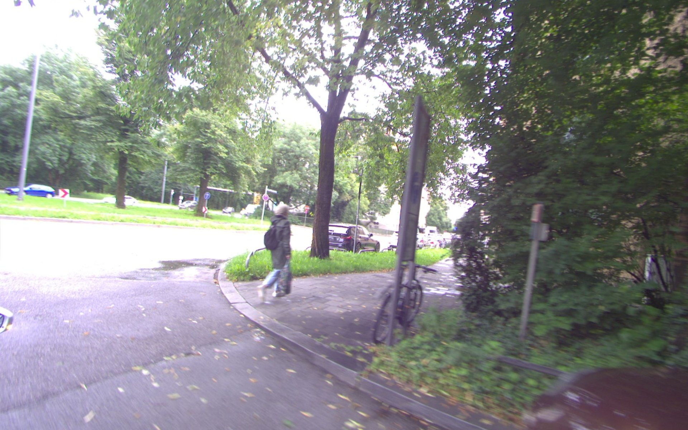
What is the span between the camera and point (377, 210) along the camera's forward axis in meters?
65.7

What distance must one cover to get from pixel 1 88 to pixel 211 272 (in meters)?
53.0

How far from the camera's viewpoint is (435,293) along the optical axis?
858 centimetres

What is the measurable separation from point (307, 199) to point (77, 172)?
34.1 m

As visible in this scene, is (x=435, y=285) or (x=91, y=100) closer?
(x=435, y=285)

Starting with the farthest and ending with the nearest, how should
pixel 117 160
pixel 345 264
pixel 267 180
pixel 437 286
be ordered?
pixel 267 180, pixel 117 160, pixel 345 264, pixel 437 286

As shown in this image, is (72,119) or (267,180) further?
(267,180)

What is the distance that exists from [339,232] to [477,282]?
10.1 metres

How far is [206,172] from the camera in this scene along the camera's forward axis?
101 feet

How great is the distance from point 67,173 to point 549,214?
205ft

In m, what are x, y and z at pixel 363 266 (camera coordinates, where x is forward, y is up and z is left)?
(10.84, -1.25, -0.55)

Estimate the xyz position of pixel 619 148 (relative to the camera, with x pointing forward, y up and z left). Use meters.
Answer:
(3.95, 0.82, -3.06)

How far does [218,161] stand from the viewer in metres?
31.2

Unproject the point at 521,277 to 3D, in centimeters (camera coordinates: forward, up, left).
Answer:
(490, -71, -243)

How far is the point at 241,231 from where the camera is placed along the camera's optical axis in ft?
70.9

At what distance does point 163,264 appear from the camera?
27.7 feet

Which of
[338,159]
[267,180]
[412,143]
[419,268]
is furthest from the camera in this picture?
[267,180]

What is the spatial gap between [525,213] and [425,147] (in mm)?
1693

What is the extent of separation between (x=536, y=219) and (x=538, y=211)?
270mm

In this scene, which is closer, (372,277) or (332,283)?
(332,283)

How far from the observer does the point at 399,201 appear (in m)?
20.5

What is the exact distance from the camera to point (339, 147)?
1300 cm

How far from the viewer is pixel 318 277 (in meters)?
8.85
